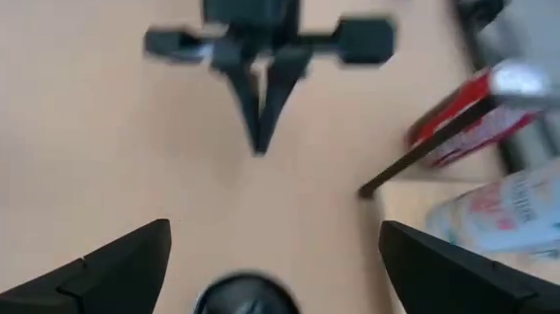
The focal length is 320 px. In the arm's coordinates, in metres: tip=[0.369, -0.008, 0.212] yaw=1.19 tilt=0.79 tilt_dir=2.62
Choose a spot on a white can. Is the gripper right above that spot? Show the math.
White can: at (502, 218)
Where the gripper would land: (225, 290)
Offset right in the image ≈ 0.185 m
Offset up in the image ≈ 0.041 m
Image right, in the arm's axes = (cos(yaw), sin(yaw)) = (cos(1.19), sin(1.19)) = (0.372, 0.928)
Image up, in the arm's axes = (-sin(yaw), cos(yaw)) = (-0.928, 0.372)
Move = offset right × image right + offset up × image up = 0.185 × (0.372, 0.928) + 0.041 × (-0.928, 0.372) = (0.031, 0.187) m
Goal = tip + move = (0.369, -0.008) + (0.031, 0.187) = (0.400, 0.179) m
Length of the move = √(0.031² + 0.187²) = 0.190 m
Lined up (within 0.02 m)? 0.190 ≥ 0.02, so no
